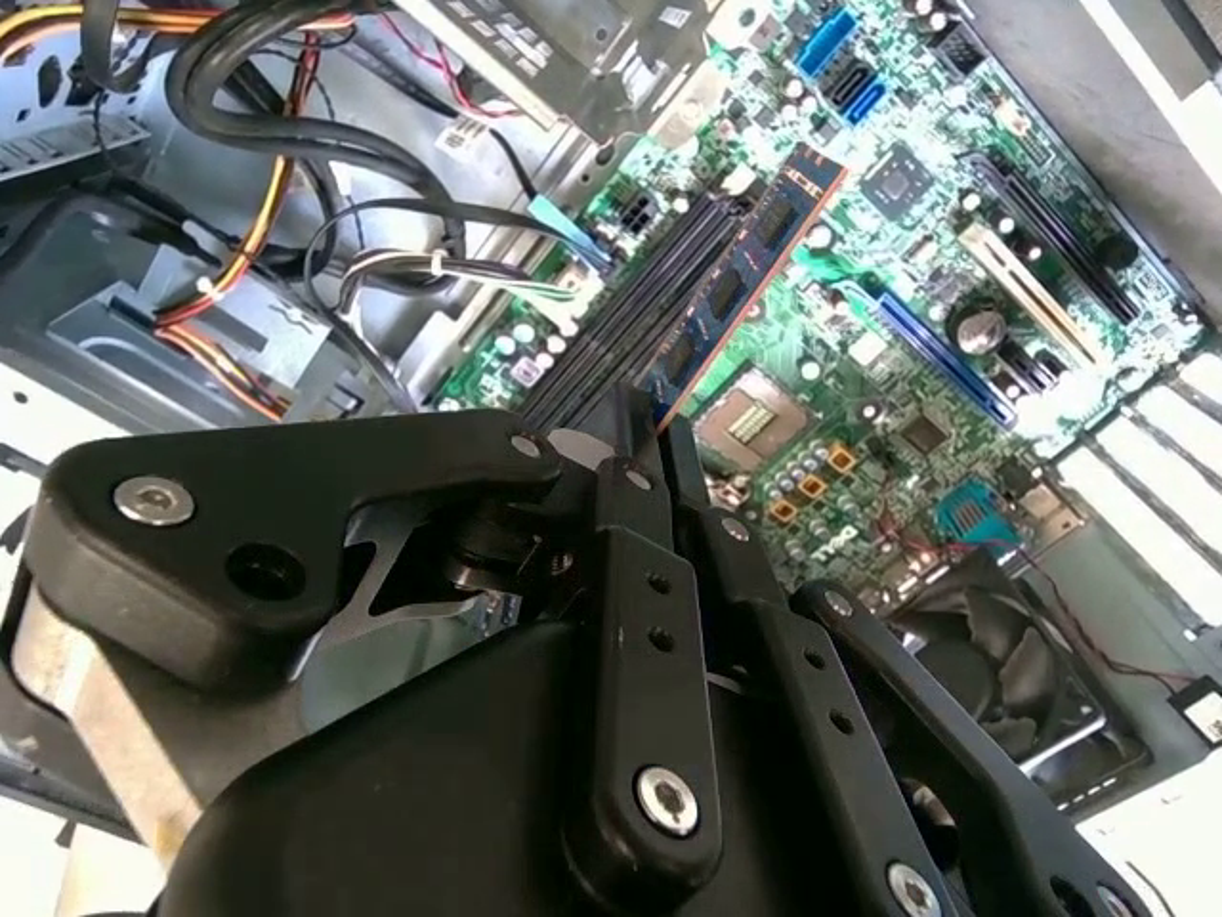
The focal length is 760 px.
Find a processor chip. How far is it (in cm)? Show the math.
Position in the image: (753, 419)
Edge pixels: (718, 453), (781, 389)
Size in the image = √((781 - 718)² + (453 - 389)²) = 90 px
Physical size ≈ 4.1 cm
Depth = focal length × physical size / size in the image = 760 × 4.1 / 90 = 34.6 cm
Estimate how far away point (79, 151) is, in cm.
24.2
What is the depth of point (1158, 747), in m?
0.25
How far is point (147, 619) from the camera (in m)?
0.06
